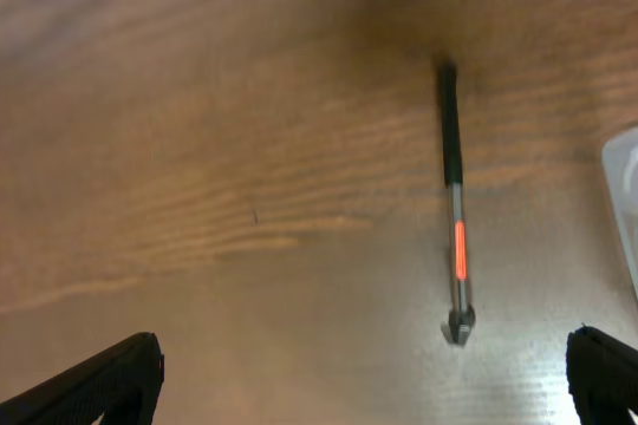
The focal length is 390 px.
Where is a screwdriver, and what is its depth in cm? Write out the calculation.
Location: (461, 320)
Endpoints: (453, 65), (459, 345)
Apparent span = √((459 - 453)² + (345 - 65)²) = 280 px
Real span ≈ 19.8 cm
Distance = focal length · real span / apparent span = 390 · 19.8 / 280 = 27.6 cm
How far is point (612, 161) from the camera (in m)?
0.24
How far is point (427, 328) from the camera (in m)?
0.28
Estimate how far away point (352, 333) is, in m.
0.30
